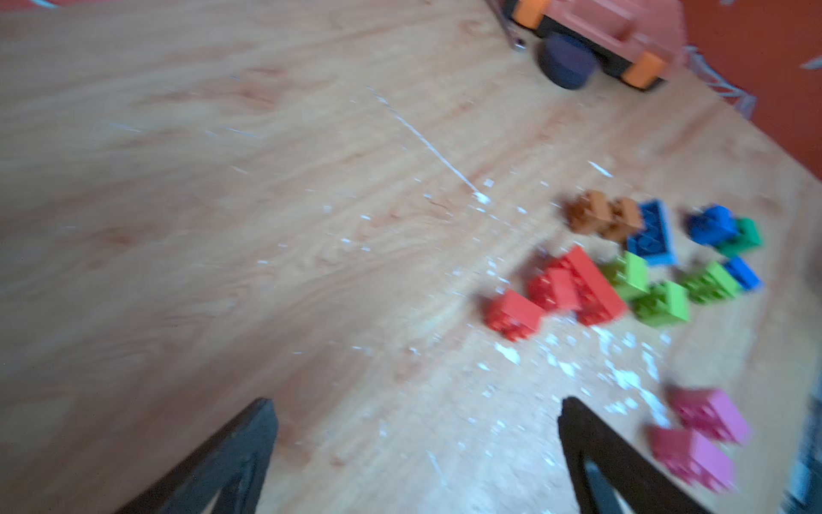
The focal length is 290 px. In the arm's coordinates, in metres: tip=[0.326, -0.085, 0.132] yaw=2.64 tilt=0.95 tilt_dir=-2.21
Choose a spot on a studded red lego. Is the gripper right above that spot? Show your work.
Studded red lego: pixel (512, 315)
Spot straight below the gripper: (383, 408)
Gap right in the image ≈ 0.090 m
Gap up in the image ≈ 0.058 m
Image right, in the arm's axes = (cos(yaw), sin(yaw)) = (cos(2.64), sin(2.64)) = (-0.877, 0.481)
Image up, in the arm's axes = (-sin(yaw), cos(yaw)) = (-0.481, -0.877)
Move = gap right × image right + gap up × image up = 0.090 × (-0.877, 0.481) + 0.058 × (-0.481, -0.877) = (-0.107, -0.008) m
New position = tip + move = (0.326, -0.085) + (-0.107, -0.008) = (0.219, -0.093) m
Distance to move = √((-0.107)² + (-0.008)²) = 0.107 m
Lined up (within 0.02 m)? 0.107 ≥ 0.02, so no
